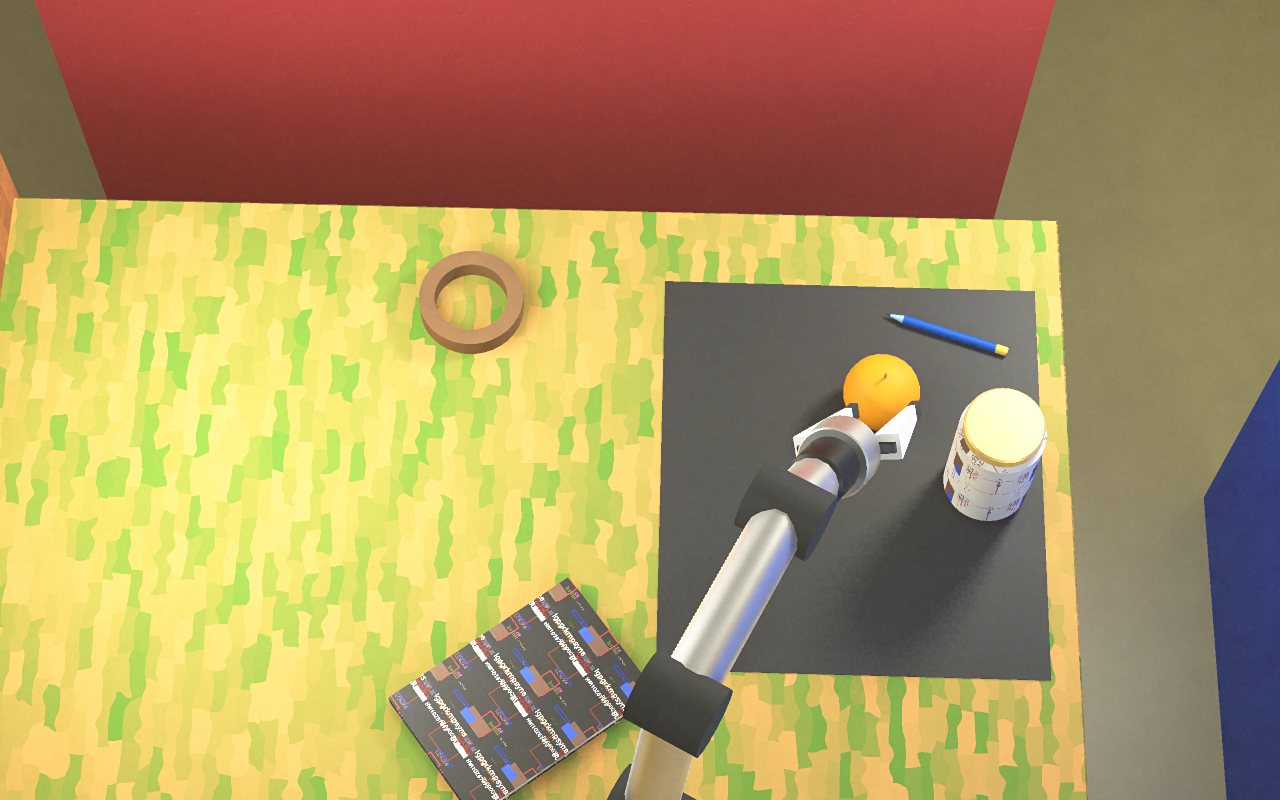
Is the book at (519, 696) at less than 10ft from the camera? Yep
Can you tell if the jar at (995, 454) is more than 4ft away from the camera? Yep
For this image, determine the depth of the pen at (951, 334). 8.8ft
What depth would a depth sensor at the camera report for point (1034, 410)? 8.2ft
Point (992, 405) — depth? 8.2ft
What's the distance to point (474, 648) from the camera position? 8.3ft
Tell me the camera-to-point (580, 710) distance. 8.3ft
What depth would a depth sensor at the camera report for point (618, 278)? 9.0ft
